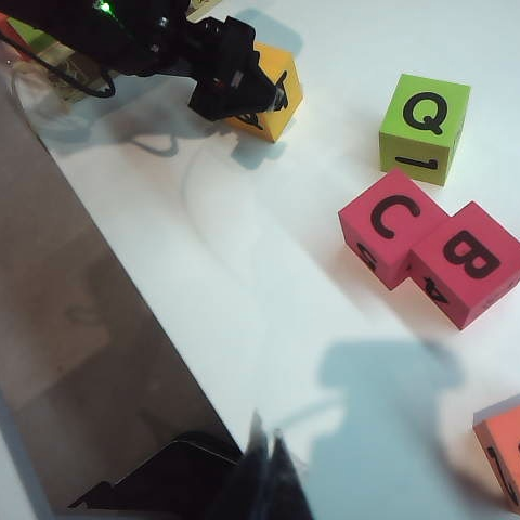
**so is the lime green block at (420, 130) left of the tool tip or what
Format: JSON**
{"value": false}

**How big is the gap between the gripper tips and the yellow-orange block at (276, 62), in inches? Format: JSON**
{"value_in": 13.2}

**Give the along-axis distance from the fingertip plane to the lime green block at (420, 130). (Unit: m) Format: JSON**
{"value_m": 0.270}

